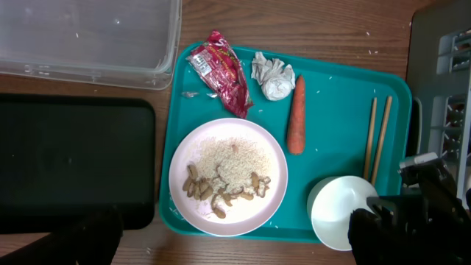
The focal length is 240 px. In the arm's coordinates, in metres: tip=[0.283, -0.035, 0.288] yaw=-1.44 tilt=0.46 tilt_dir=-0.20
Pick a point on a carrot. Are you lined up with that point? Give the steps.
Carrot: at (296, 127)
Where the gripper would land: (206, 150)
Gap right in the image: about 0.143 m
Gap up in the image: about 0.039 m
Image right, in the arm's axes = (cos(yaw), sin(yaw)) = (cos(-1.44), sin(-1.44)) = (0.130, -0.991)
Image up, in the arm's axes = (-sin(yaw), cos(yaw)) = (0.991, 0.130)
Move = gap right * image right + gap up * image up = 0.143 * (0.130, -0.991) + 0.039 * (0.991, 0.130) = (0.057, -0.137) m
Goal = tip + move = (0.283, -0.035) + (0.057, -0.137) = (0.340, -0.172) m
Length of the move = sqrt(0.057^2 + (-0.137)^2) = 0.148 m
Lined up (within 0.02 m)? 0.148 >= 0.02, so no
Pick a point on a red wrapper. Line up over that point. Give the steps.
Red wrapper: at (213, 59)
Where the gripper would land: (206, 150)
Gap right in the image: about 0.010 m
Gap up in the image: about 0.142 m
Image right, in the arm's axes = (cos(yaw), sin(yaw)) = (cos(-1.44), sin(-1.44)) = (0.130, -0.991)
Image up, in the arm's axes = (-sin(yaw), cos(yaw)) = (0.991, 0.130)
Move = gap right * image right + gap up * image up = 0.010 * (0.130, -0.991) + 0.142 * (0.991, 0.130) = (0.142, 0.009) m
Goal = tip + move = (0.283, -0.035) + (0.142, 0.009) = (0.425, -0.026) m
Length of the move = sqrt(0.142^2 + 0.009^2) = 0.142 m
Lined up to begin with (within 0.02 m)? 0.142 >= 0.02, so no
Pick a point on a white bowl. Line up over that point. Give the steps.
White bowl: at (339, 194)
Where the gripper would land: (206, 150)
Gap right in the image: about 0.220 m
Gap up in the image: about -0.072 m
Image right, in the arm's axes = (cos(yaw), sin(yaw)) = (cos(-1.44), sin(-1.44)) = (0.130, -0.991)
Image up, in the arm's axes = (-sin(yaw), cos(yaw)) = (0.991, 0.130)
Move = gap right * image right + gap up * image up = 0.220 * (0.130, -0.991) + (-0.072) * (0.991, 0.130) = (-0.043, -0.227) m
Goal = tip + move = (0.283, -0.035) + (-0.043, -0.227) = (0.240, -0.262) m
Length of the move = sqrt((-0.043)^2 + (-0.227)^2) = 0.231 m
Lined up to begin with (within 0.02 m)? 0.231 >= 0.02, so no
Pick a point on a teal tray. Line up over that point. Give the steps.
Teal tray: at (344, 87)
Where the gripper would land: (206, 150)
Gap right in the image: about 0.237 m
Gap up in the image: about 0.110 m
Image right, in the arm's axes = (cos(yaw), sin(yaw)) = (cos(-1.44), sin(-1.44)) = (0.130, -0.991)
Image up, in the arm's axes = (-sin(yaw), cos(yaw)) = (0.991, 0.130)
Move = gap right * image right + gap up * image up = 0.237 * (0.130, -0.991) + 0.110 * (0.991, 0.130) = (0.140, -0.221) m
Goal = tip + move = (0.283, -0.035) + (0.140, -0.221) = (0.423, -0.256) m
Length of the move = sqrt(0.140^2 + (-0.221)^2) = 0.262 m
Lined up to begin with (within 0.02 m)? 0.262 >= 0.02, so no
